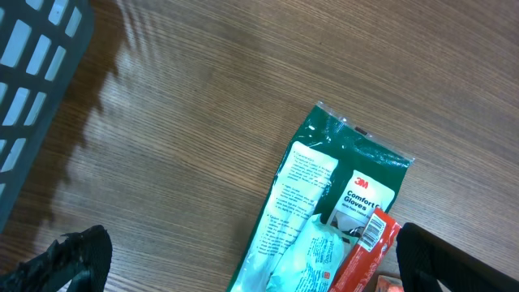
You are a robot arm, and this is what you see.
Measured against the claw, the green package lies right.
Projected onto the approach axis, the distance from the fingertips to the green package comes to 0.162 m.
